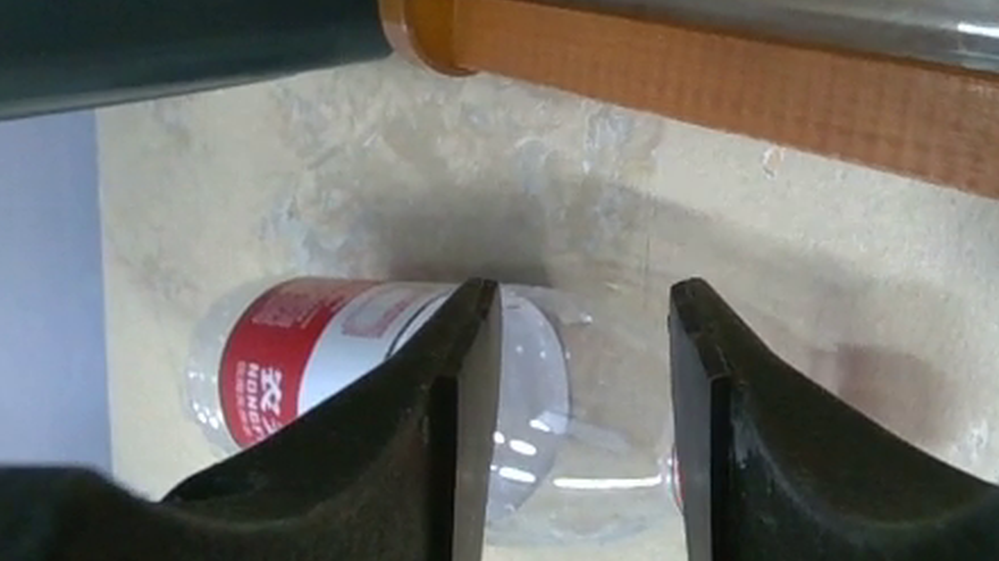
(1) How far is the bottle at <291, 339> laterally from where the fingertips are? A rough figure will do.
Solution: left: 0.08 m
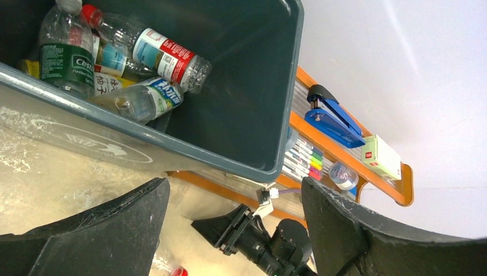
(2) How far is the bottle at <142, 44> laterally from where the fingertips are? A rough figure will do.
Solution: left: 0.16 m
